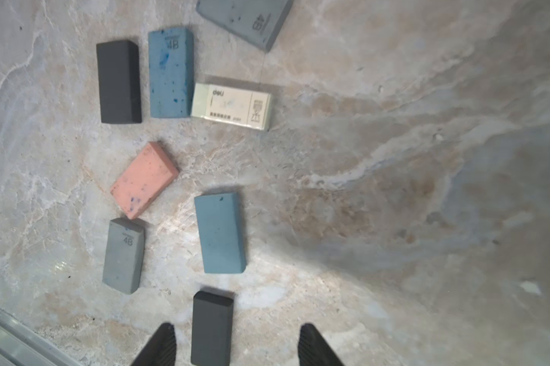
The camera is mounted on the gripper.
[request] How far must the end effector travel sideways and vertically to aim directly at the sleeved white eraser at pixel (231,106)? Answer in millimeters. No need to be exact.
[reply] left 5 millimeters, up 65 millimeters
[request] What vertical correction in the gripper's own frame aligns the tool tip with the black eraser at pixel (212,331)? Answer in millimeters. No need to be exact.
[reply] down 57 millimeters
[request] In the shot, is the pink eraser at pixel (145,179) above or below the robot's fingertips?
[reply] above
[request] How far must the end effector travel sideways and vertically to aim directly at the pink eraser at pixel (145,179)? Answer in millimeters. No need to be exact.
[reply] left 59 millimeters, up 23 millimeters
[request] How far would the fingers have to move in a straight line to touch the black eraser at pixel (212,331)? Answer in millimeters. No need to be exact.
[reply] approx. 74 millimeters
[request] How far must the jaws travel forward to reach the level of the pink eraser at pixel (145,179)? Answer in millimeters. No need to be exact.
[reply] approx. 84 millimeters
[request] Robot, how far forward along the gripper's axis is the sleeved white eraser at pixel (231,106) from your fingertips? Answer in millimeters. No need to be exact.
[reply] approx. 77 millimeters
